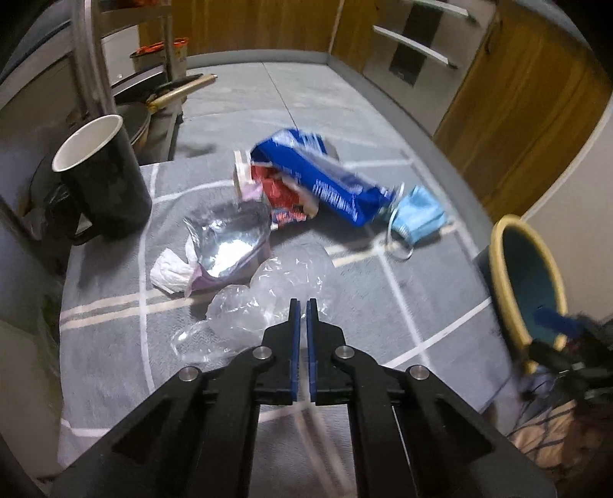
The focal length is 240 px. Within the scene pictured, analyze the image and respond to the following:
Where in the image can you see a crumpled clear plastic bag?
[283, 283]

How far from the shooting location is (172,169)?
260 mm

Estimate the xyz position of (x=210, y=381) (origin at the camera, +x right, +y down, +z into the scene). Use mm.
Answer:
(-31, 44, 67)

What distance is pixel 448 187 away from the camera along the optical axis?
26.34 inches

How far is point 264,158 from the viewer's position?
0.223 m

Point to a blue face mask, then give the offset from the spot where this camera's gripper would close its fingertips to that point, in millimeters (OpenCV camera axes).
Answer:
[419, 214], offset (135, -78, 117)

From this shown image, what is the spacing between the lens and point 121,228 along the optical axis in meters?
0.193

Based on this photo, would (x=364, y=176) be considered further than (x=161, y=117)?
No

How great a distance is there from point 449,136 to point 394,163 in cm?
49.5

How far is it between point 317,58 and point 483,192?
1.371 m

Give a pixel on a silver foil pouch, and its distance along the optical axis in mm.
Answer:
(229, 241), 171 mm

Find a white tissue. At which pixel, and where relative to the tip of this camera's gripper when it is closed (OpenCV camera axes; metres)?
[172,272], offset (-0.117, -0.016, 0.056)

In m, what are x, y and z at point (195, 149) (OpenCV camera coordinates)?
(-0.332, -0.312, 0.620)

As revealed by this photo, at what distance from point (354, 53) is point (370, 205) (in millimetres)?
1277

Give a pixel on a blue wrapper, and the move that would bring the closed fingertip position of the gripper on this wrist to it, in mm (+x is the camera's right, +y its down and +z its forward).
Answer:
(329,184), offset (25, -100, 91)

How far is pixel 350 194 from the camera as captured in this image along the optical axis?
226mm

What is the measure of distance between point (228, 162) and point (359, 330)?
24.9 centimetres

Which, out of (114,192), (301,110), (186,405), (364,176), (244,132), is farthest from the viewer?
(301,110)

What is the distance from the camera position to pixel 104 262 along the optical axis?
18.4 centimetres

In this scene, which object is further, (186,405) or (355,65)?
(355,65)

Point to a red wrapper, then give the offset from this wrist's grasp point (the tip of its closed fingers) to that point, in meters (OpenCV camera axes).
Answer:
(279, 195), offset (-0.024, -0.092, 0.105)

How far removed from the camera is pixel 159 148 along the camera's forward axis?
1.471ft

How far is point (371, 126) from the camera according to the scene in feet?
2.727
